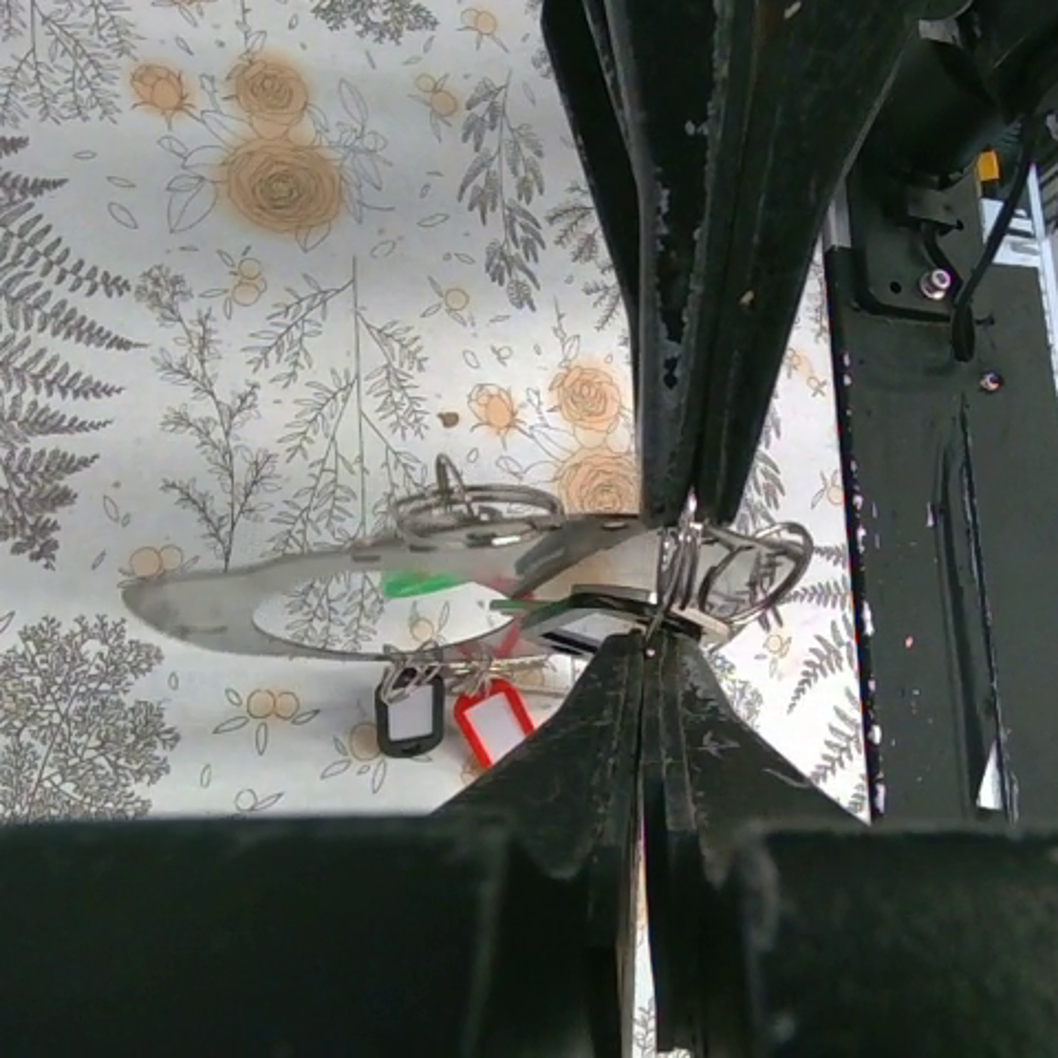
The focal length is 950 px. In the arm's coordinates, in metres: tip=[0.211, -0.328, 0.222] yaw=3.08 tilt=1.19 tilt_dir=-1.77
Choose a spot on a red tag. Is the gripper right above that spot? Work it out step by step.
Red tag: at (492, 717)
Where the gripper would land: (474, 753)
Error right in the picture ~ 0.005 m
Error up in the picture ~ 0.012 m
Picture right, in the arm's axes = (cos(yaw), sin(yaw)) = (cos(3.08), sin(3.08)) = (-0.998, 0.062)
Picture up, in the arm's axes = (-sin(yaw), cos(yaw)) = (-0.062, -0.998)
Move = error right * picture right + error up * picture up = 0.005 * (-0.998, 0.062) + 0.012 * (-0.062, -0.998) = (-0.006, -0.012) m
New position = tip + move = (0.211, -0.328) + (-0.006, -0.012) = (0.205, -0.340) m
Length of the move = sqrt((-0.006)**2 + (-0.012)**2) = 0.013 m
Lined up (within 0.02 m)? 0.013 < 0.02, so yes
